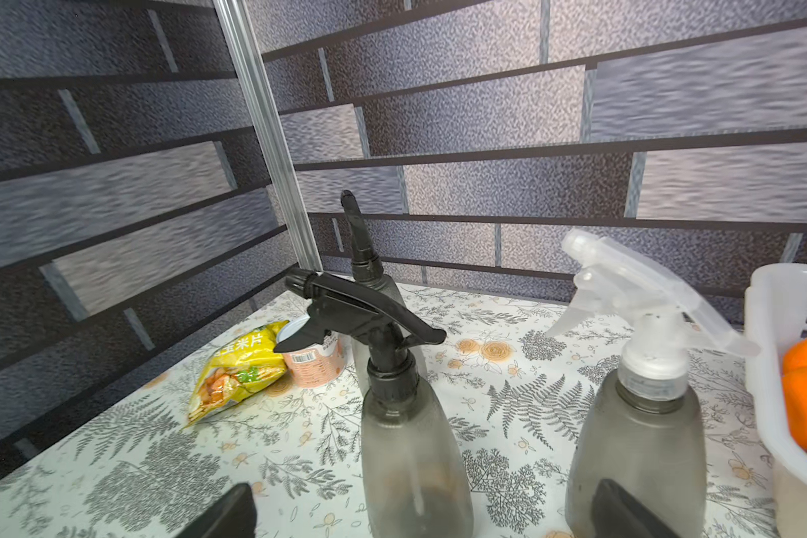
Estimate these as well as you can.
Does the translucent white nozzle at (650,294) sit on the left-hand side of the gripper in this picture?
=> Nope
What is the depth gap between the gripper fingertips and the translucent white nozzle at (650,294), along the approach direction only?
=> 9cm
